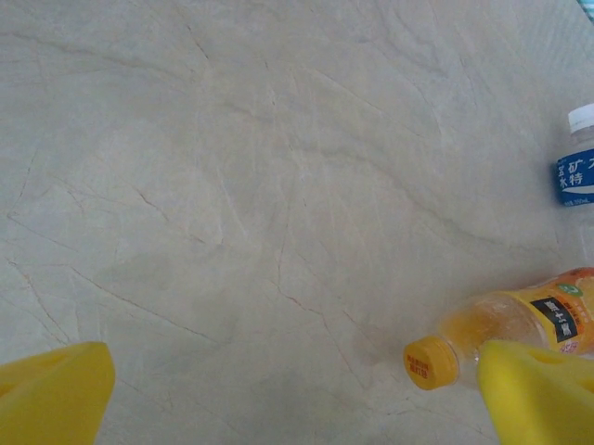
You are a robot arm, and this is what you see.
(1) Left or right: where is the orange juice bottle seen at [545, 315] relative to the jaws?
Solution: Right.
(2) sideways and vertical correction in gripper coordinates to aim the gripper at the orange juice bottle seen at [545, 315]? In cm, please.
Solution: 16.9 cm right, 8.8 cm down.
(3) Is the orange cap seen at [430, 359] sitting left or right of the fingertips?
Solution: Right.
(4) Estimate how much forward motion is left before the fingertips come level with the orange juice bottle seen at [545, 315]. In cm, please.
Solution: Roughly 12.1 cm.
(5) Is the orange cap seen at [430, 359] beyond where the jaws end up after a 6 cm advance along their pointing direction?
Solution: Yep.
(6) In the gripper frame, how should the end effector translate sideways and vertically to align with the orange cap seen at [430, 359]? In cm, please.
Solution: 8.3 cm right, 9.7 cm down.
